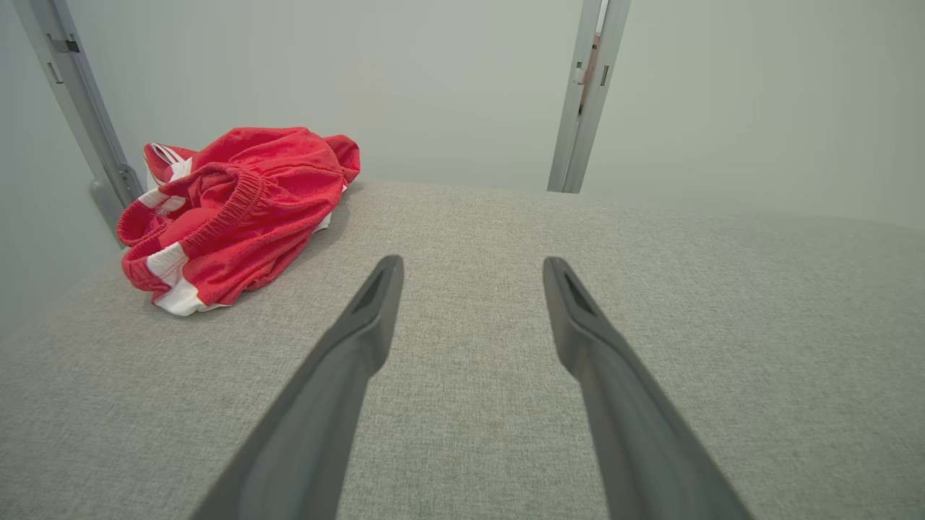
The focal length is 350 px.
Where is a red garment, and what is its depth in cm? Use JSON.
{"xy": [217, 230], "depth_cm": 24.5}
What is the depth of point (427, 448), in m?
0.18
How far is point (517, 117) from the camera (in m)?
0.70
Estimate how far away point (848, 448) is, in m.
0.19
